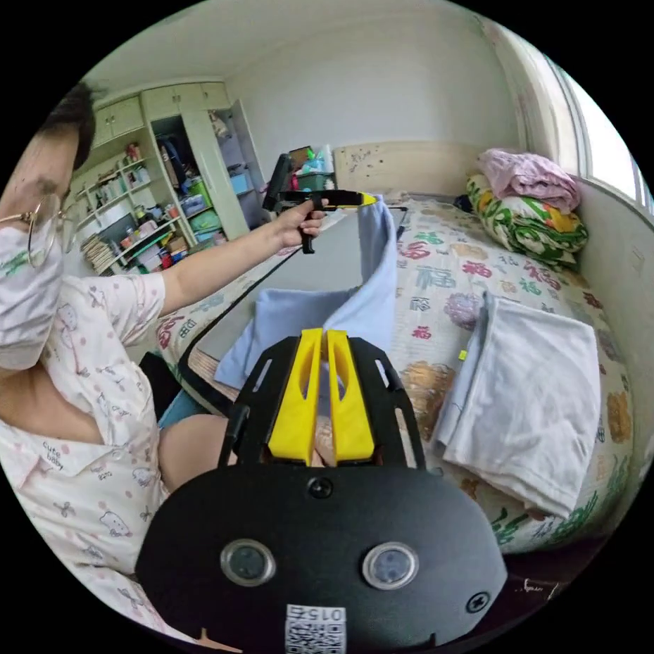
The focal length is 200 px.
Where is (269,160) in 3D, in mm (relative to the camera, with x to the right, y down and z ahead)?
(-1003, -3071, 2842)

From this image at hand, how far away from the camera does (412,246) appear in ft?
3.67

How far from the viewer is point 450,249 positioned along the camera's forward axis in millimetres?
1045

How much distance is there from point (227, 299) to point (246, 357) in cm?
54.1

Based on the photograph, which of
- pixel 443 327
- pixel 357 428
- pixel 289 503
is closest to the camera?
pixel 289 503

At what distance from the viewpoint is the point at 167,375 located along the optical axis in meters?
0.97

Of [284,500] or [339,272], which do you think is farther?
[339,272]

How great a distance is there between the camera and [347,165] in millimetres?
2453

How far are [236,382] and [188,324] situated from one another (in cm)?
60.9

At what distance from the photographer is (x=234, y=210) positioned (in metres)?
3.08

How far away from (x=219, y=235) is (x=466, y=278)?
375.1cm

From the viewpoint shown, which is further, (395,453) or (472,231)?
(472,231)

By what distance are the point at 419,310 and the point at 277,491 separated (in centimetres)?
75.8

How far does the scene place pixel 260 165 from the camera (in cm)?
285.5

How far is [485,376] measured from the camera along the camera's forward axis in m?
0.40

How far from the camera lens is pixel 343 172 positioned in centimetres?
254.2

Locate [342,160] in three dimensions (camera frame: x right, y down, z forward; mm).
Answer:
(262, -2539, 2430)

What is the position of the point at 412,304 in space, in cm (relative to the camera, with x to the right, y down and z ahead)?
(32.9, -8.8, 72.8)

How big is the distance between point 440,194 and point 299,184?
2042 millimetres

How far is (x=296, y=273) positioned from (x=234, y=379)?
661 mm

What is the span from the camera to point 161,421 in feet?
2.69

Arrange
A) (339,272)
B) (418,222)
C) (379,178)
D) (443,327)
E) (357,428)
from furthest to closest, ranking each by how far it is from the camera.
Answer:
(379,178) → (418,222) → (339,272) → (443,327) → (357,428)

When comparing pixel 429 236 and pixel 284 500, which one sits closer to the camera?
pixel 284 500
